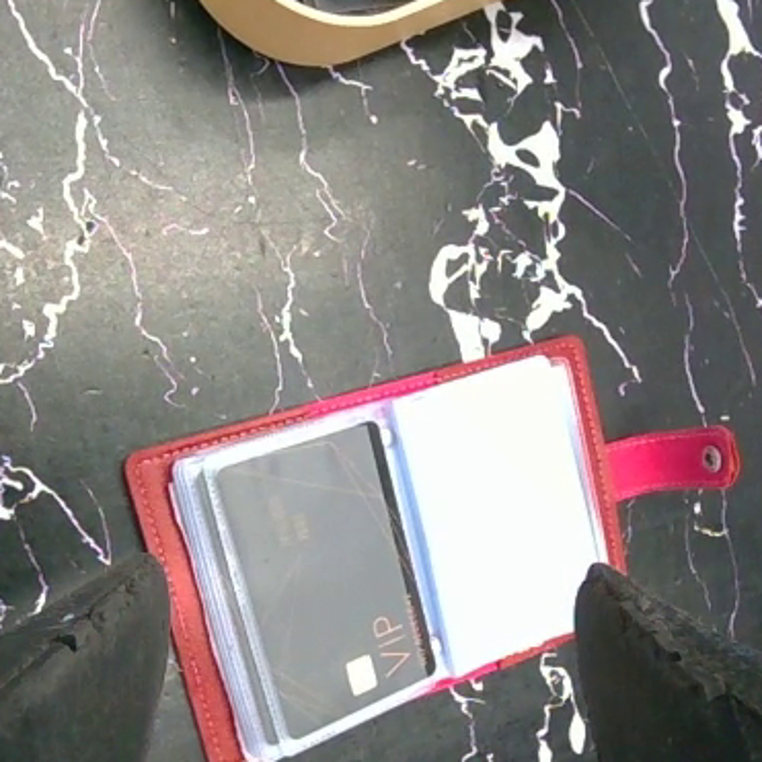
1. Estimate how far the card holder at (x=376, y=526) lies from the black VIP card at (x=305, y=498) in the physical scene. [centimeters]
2.6 centimeters.
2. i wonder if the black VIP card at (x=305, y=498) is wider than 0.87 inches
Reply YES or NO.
YES.
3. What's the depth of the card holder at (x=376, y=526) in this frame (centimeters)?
27.5 centimeters.
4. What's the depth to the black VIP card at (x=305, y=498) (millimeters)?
263 millimeters.
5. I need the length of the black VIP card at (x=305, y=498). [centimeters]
8.4 centimeters.
